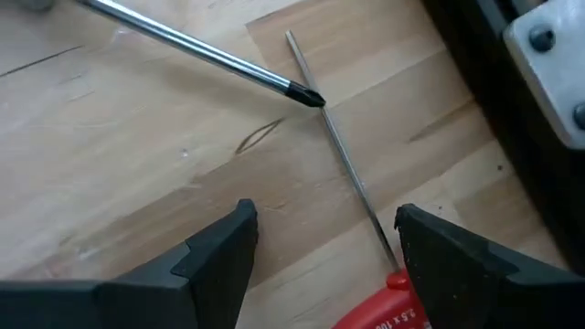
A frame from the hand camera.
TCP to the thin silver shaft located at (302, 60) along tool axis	1.5 centimetres.
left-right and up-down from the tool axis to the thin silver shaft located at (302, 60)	0.9 centimetres to the left, 5.4 centimetres up.
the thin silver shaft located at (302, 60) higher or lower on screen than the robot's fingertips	Higher.
